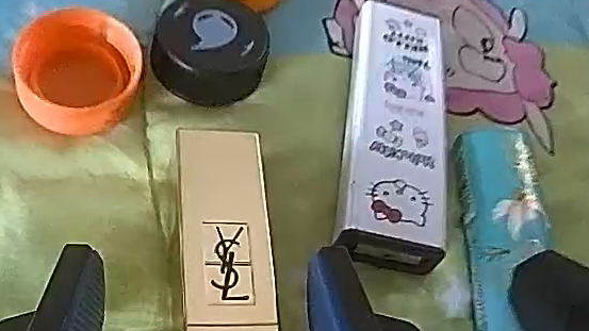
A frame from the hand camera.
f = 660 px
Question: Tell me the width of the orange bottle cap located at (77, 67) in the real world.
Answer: 3.1 cm.

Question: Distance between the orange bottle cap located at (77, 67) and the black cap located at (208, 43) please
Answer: 3.3 cm.

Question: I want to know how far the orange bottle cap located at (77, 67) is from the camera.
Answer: 15.8 cm.

